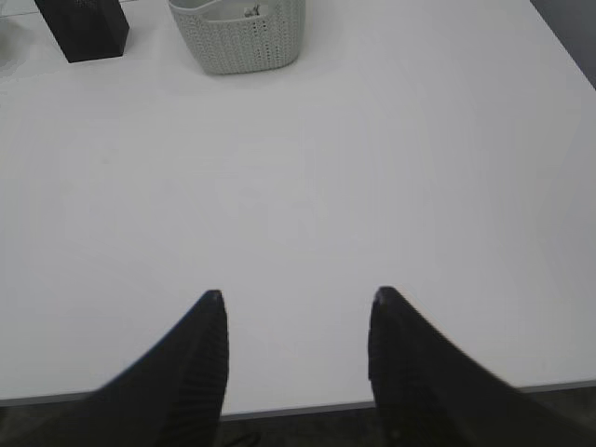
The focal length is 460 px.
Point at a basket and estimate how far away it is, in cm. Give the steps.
Location: (228, 42)
Opposite edges: (183, 37), (302, 37)
Apparent span = 302 − 183 = 119 px
Actual span ≈ 13.3 cm
Depth = focal length × actual span ÷ apparent span = 460 × 13.3 ÷ 119 = 51.4 cm
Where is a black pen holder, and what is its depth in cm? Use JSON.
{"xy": [89, 28], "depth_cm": 56.8}
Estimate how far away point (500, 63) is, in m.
0.52
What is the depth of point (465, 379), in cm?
7.7
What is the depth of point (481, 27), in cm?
56.3
